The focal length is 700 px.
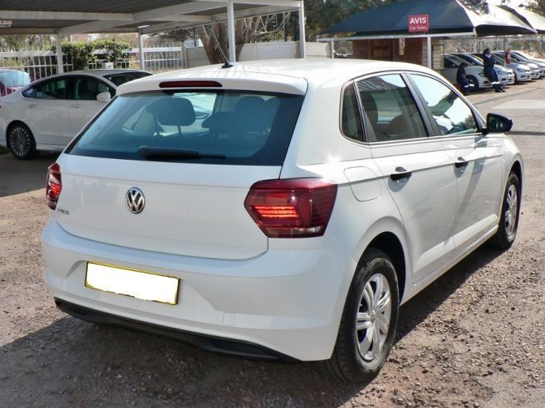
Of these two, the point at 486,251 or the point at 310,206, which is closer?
the point at 310,206

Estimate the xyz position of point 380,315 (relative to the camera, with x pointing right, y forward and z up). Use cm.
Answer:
(57, 373, -59)

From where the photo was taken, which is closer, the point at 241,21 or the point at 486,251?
the point at 486,251

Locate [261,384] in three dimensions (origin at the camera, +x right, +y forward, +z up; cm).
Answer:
(-6, 370, -95)

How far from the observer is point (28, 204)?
8.84 metres

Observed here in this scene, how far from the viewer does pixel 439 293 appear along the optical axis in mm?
5051

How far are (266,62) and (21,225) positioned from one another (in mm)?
4333

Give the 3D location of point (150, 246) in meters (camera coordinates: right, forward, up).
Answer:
(-0.59, 3.41, -0.21)

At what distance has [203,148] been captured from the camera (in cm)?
339

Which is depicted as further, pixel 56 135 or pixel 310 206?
pixel 56 135

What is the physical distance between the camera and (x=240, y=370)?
3.87 meters

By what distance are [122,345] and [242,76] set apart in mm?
1786

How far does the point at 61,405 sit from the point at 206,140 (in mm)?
1513

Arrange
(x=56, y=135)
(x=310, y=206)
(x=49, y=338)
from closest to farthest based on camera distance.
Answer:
1. (x=310, y=206)
2. (x=49, y=338)
3. (x=56, y=135)

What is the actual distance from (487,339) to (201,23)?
50.2ft

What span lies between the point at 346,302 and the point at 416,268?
2.77 feet

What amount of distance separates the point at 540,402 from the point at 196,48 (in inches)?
1071

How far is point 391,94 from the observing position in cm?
422

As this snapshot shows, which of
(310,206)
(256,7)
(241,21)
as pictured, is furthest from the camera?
(241,21)

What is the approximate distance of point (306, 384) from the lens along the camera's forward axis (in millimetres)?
3686

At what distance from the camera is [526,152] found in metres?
12.0

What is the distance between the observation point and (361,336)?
3.62 meters

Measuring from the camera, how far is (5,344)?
4.32 m
